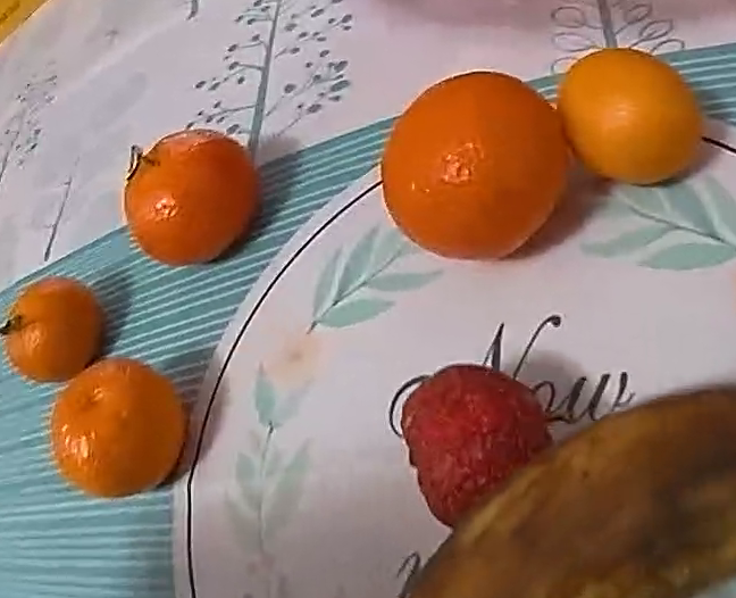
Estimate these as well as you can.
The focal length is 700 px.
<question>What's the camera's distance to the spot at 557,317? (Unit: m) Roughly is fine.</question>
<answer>About 0.16 meters.</answer>
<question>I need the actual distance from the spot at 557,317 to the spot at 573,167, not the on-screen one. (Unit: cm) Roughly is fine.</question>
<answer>About 4 centimeters.</answer>
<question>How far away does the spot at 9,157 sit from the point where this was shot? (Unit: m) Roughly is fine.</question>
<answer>About 0.41 meters.</answer>
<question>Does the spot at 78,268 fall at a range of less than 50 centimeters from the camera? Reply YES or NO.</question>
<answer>YES.</answer>
